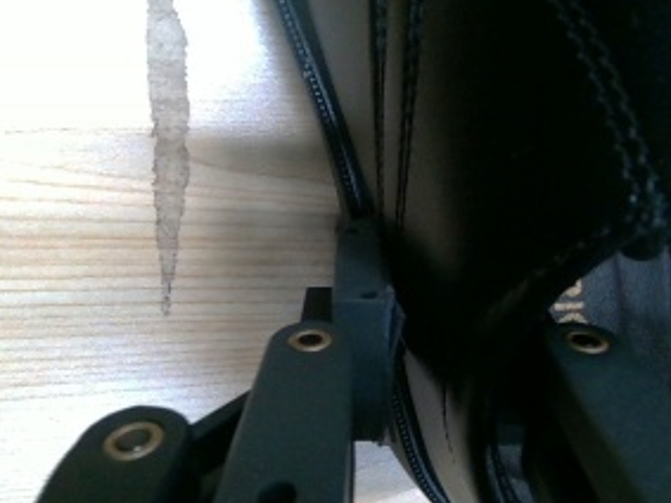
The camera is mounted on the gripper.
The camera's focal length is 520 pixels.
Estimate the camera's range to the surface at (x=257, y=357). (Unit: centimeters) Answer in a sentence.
It's roughly 15.1 centimeters from the lens.
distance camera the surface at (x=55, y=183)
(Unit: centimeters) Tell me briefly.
Estimated at 13.2 centimeters.
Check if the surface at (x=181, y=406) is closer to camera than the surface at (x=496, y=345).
no
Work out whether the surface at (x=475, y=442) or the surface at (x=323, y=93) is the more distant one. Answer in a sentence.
That's the surface at (x=323, y=93).
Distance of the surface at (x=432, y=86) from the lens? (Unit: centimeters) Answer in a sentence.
It's roughly 6.8 centimeters from the lens.
